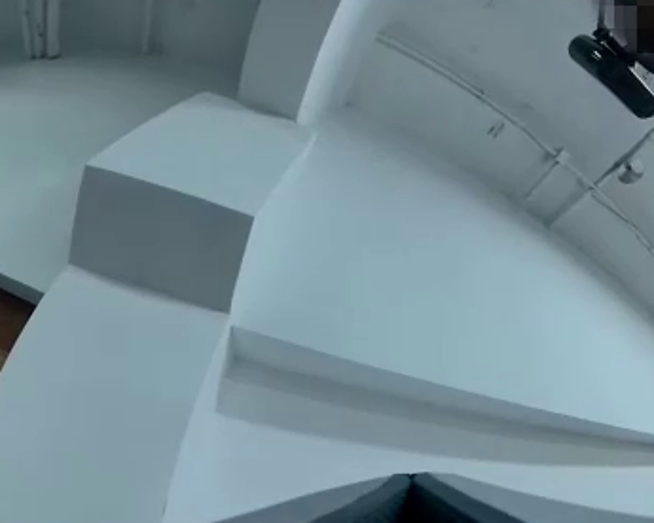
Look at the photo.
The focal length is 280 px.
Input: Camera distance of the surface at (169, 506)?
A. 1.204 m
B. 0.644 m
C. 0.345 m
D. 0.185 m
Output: C. 0.345 m
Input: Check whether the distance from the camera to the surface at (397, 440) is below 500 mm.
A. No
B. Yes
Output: A. No
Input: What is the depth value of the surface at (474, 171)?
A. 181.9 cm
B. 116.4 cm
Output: A. 181.9 cm
